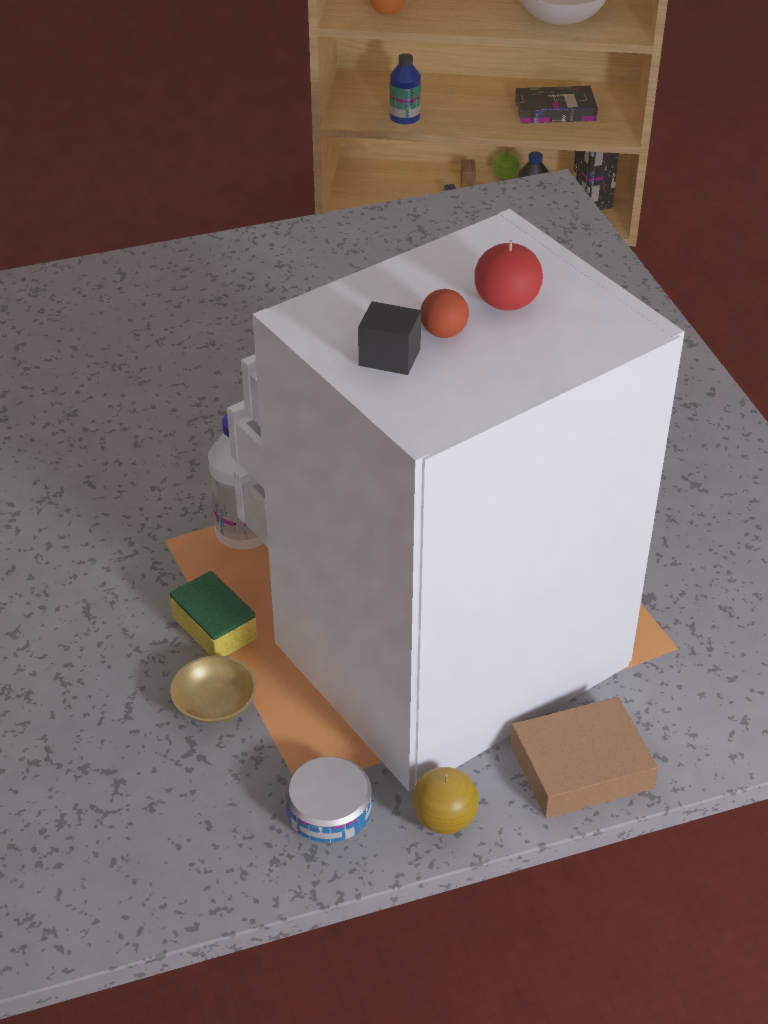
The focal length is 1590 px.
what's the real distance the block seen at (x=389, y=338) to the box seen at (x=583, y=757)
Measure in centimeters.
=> Roughly 50 cm
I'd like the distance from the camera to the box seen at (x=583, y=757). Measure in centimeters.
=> Roughly 159 cm
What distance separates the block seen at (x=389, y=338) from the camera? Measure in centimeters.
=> Roughly 136 cm
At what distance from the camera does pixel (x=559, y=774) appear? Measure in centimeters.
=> Roughly 157 cm
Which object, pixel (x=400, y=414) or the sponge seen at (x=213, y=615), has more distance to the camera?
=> The sponge seen at (x=213, y=615)
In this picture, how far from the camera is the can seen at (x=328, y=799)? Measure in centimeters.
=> Roughly 155 cm
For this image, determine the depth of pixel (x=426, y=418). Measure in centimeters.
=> Roughly 133 cm
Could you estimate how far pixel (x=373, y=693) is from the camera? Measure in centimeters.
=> Roughly 157 cm
